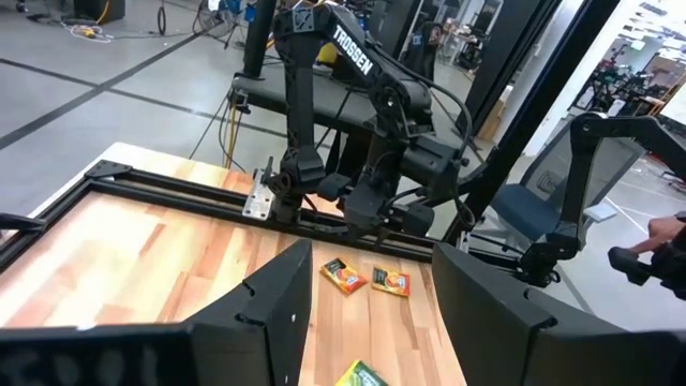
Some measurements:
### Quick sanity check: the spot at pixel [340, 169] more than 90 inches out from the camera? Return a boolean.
false

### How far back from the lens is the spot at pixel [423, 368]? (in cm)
about 55.2 centimetres

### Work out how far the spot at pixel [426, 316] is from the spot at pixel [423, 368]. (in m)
about 0.107 metres

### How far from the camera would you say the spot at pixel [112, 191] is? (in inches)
about 25.5 inches

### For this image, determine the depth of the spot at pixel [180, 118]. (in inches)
about 103.9 inches

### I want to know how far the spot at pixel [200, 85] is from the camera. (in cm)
about 321.8 centimetres

